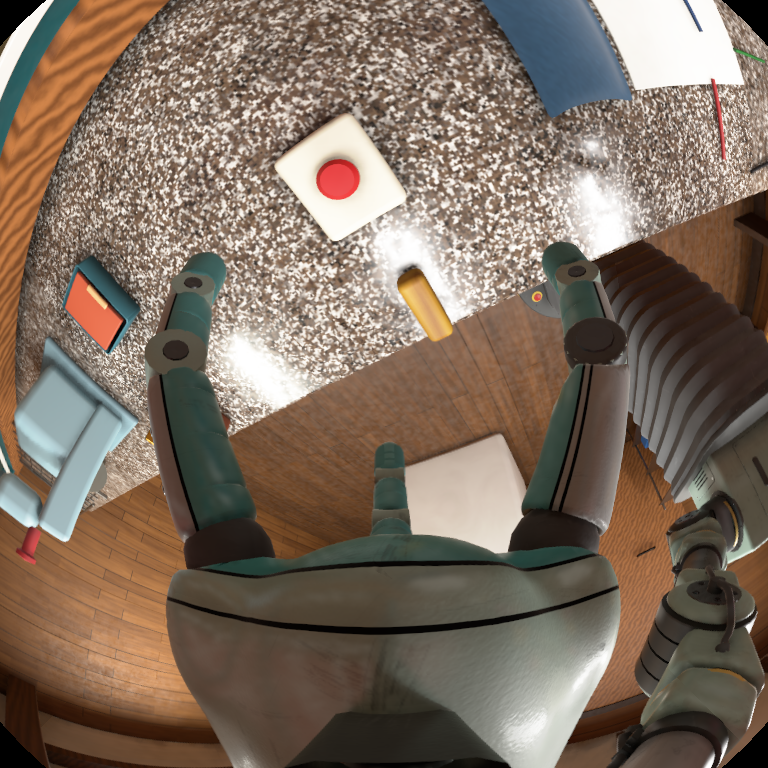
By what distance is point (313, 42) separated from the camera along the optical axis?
17.0 cm

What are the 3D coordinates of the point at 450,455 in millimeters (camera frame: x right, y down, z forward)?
(484, 520, 2167)

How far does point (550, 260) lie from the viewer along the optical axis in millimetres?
97

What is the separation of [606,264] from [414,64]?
707 millimetres

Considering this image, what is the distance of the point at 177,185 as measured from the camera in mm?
268

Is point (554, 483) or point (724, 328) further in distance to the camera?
point (724, 328)

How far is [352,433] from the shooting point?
82.37 inches

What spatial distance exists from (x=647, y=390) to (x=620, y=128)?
538mm

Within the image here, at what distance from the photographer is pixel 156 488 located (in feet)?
6.929

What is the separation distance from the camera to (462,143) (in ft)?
0.845

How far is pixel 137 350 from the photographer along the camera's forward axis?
17.35 inches

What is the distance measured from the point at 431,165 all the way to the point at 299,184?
14.4 centimetres

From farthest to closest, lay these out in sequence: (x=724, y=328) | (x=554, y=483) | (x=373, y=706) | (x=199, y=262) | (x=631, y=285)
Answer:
(x=631, y=285)
(x=724, y=328)
(x=199, y=262)
(x=554, y=483)
(x=373, y=706)

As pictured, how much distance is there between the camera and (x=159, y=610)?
1552mm

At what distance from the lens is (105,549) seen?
143.2cm

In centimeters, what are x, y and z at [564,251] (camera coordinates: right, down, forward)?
(6.6, -4.9, 9.3)

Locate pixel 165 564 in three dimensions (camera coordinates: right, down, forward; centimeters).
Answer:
(-186.0, 153.6, 184.1)

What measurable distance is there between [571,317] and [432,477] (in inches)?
86.05

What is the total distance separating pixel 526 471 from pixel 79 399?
297.8 cm

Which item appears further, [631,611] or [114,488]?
[631,611]

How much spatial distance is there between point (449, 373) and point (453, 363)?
75 mm

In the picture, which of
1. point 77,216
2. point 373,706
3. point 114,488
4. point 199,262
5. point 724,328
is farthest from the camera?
point 114,488

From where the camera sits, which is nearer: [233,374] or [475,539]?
[233,374]
